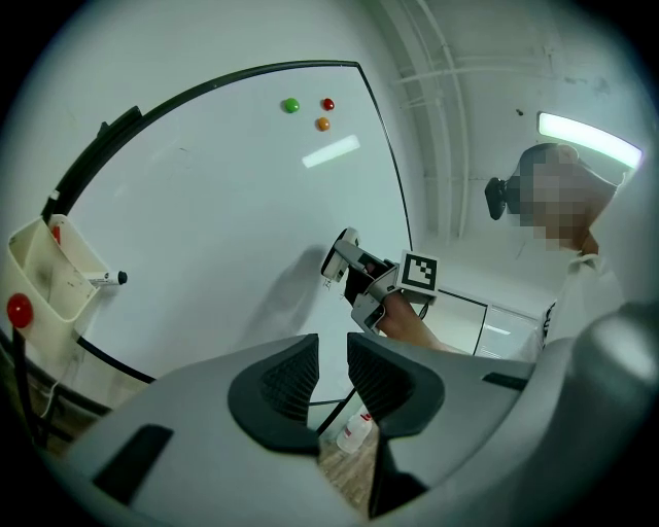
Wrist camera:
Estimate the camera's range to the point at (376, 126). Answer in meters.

Approximately 0.396 m

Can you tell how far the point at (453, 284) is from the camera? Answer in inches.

Approximately 76.0 in

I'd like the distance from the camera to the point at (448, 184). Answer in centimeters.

Approximately 160.9 cm

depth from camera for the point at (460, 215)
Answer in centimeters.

Approximately 200.3 cm

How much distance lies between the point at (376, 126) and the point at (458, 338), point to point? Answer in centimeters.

Approximately 333.9 cm

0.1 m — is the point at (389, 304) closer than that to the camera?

No

